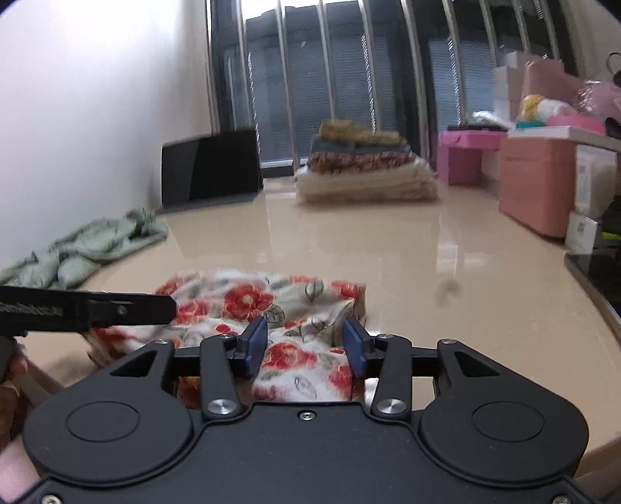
Say the depth of the black laptop at (x=212, y=170). Round it. Reply in plain English.
Maybe 73 centimeters.
Say the depth of the point at (x=206, y=70). Round it. Reply in plain English.
Maybe 84 centimeters.
Say the depth of the crumpled pale green garment at (x=88, y=244). Round it. Reply in plain English.
Maybe 36 centimeters.
